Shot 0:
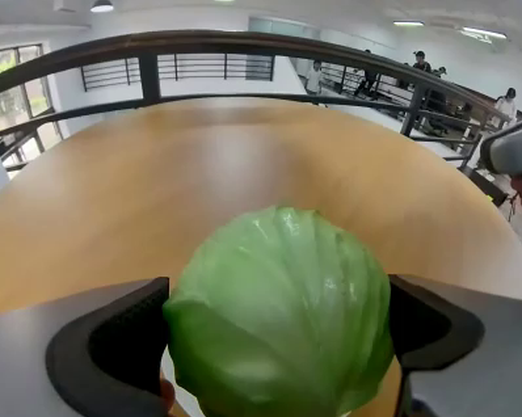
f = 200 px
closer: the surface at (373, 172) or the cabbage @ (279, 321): The cabbage @ (279, 321).
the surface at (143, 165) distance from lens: 0.293 m.
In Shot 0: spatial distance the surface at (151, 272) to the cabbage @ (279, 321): 0.142 m.
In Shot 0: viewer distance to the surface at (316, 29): 4.392 m.
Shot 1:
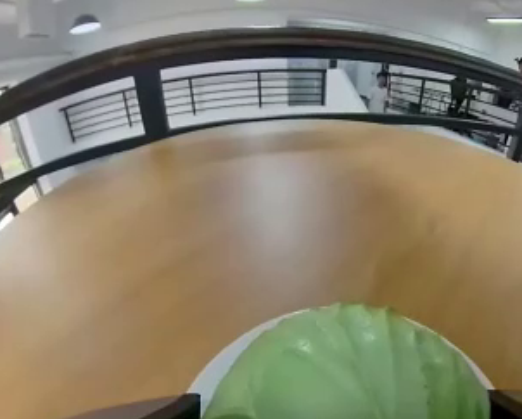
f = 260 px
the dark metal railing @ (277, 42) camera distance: 0.627 m.
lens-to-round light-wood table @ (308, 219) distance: 0.248 m.
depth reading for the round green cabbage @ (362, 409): 0.061 m.
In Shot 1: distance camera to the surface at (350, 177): 0.329 m.
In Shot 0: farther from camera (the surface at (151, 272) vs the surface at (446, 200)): The surface at (446, 200).
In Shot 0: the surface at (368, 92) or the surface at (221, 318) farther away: The surface at (368, 92).
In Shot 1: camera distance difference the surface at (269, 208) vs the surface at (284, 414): 0.209 m.
